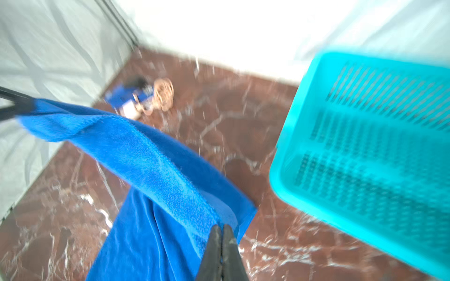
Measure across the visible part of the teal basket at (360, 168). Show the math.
Real span ≈ 26.0 cm
Opposite edges: (358, 237), (384, 59)
Apparent span = √((384 − 358)² + (237 − 59)²) = 180 px
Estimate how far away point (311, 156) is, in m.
0.321
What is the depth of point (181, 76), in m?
0.489
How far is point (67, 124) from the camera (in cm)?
16.0
